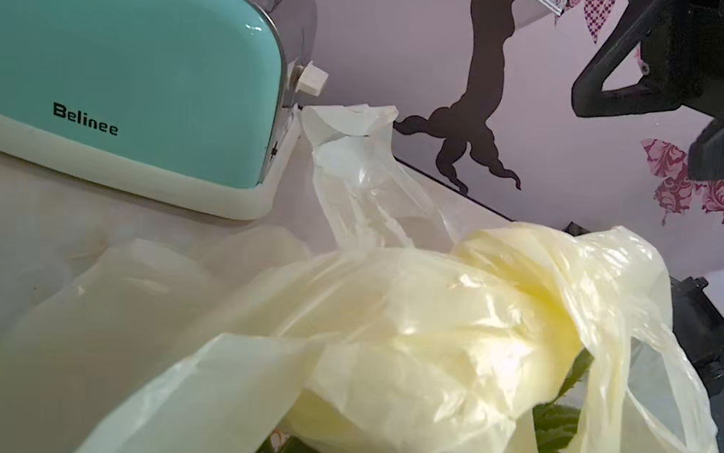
1. Estimate how far from the lens the spot at pixel <56, 79> is.
I'd estimate 425 millimetres.
2. Assess if the spot at pixel <705, 192> is at a larger distance from the camera than the spot at pixel <228, 109>.
yes
3. From where the camera is, is the spot at pixel <667, 224> the more distant one compared to the spot at pixel <215, 138>?
yes
4. At what distance from the camera does the spot at pixel <535, 268> appear?
Somewhere near 101 millimetres.
